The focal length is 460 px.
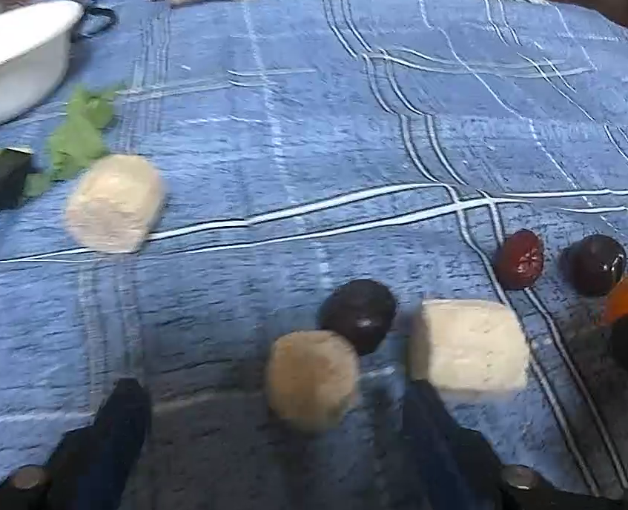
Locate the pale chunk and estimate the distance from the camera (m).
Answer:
(468,350), 0.126 m

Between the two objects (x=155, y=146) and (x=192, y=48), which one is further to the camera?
(x=192, y=48)

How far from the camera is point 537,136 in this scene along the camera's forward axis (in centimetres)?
25.1

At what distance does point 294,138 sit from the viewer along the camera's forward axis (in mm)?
229

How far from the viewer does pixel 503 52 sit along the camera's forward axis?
333 millimetres

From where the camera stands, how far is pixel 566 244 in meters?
0.189

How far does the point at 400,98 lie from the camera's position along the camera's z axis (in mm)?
265

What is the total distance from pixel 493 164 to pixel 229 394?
176 mm

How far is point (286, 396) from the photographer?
0.129 m

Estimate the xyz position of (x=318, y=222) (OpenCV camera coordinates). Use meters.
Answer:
(0.002, -0.014, 0.190)

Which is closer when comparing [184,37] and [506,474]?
[506,474]

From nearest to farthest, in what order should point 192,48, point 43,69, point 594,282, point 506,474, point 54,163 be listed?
point 506,474
point 594,282
point 54,163
point 43,69
point 192,48

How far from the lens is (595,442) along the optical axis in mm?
129

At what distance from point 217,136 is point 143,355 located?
0.128 m

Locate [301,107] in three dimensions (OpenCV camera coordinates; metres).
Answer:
(-0.006, -0.083, 0.250)

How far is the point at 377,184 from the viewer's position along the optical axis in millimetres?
208

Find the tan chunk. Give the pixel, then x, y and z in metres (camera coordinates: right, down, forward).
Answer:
(313, 379), at (0.000, 0.036, 0.130)

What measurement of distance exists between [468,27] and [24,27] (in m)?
0.376
